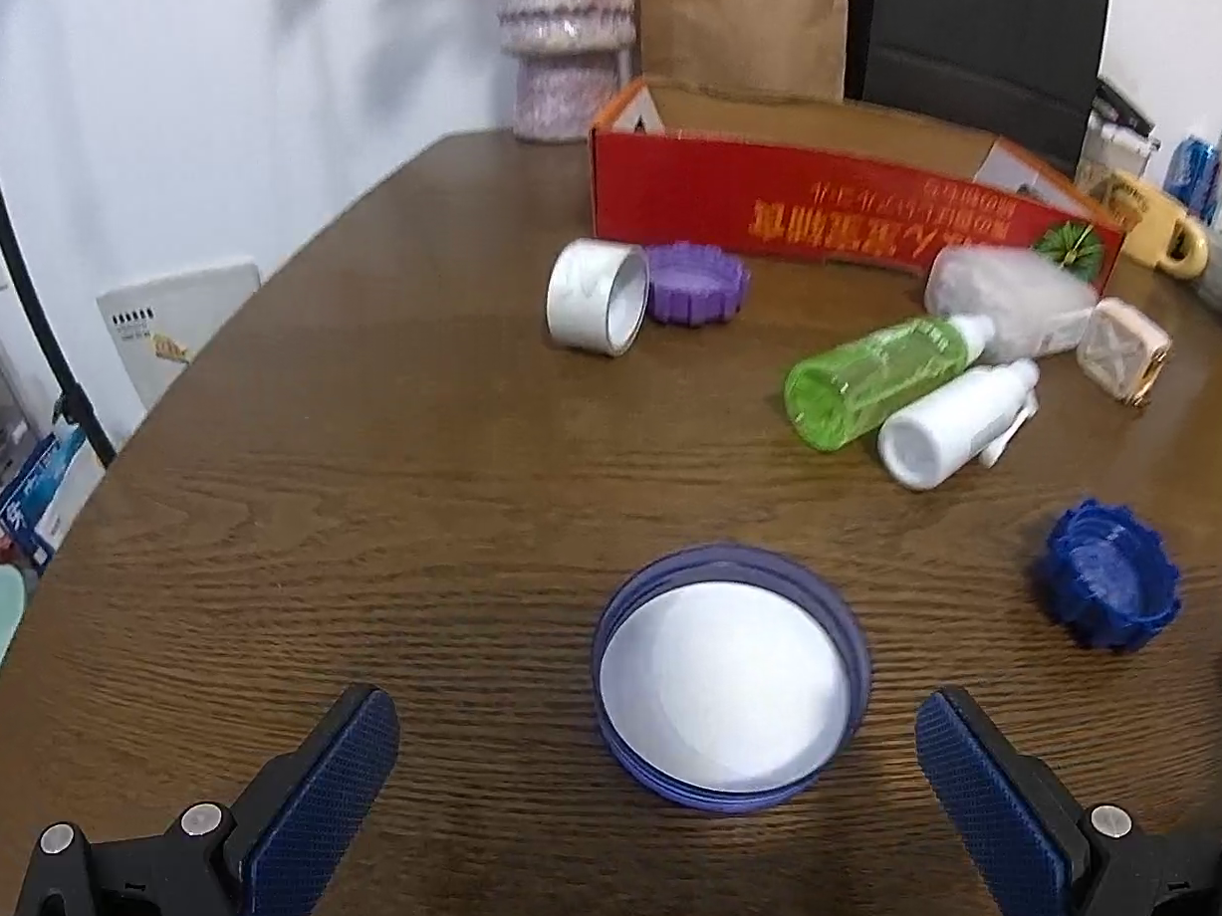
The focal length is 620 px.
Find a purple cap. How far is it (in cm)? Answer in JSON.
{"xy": [700, 284], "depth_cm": 26.0}
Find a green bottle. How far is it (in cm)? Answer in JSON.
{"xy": [850, 387], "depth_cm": 19.1}
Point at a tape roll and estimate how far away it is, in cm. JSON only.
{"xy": [601, 279], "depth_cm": 21.7}
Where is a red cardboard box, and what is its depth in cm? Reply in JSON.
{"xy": [739, 171], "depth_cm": 28.2}
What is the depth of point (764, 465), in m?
0.205
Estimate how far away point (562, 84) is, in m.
0.462
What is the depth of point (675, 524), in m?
0.186
